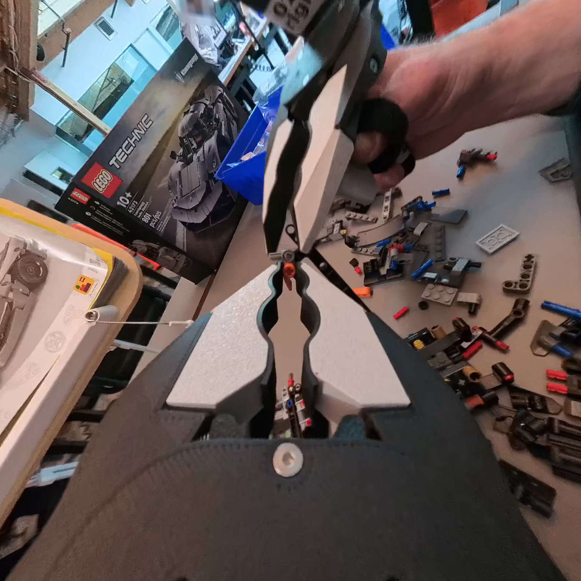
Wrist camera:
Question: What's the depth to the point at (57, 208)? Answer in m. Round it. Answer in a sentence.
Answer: The range from the camera to the point at (57, 208) is 0.38m.

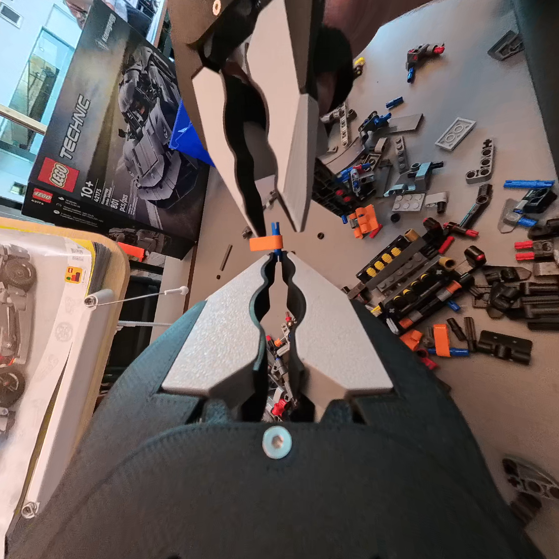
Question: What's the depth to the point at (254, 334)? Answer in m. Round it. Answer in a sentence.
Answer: The range from the camera to the point at (254, 334) is 0.08m.

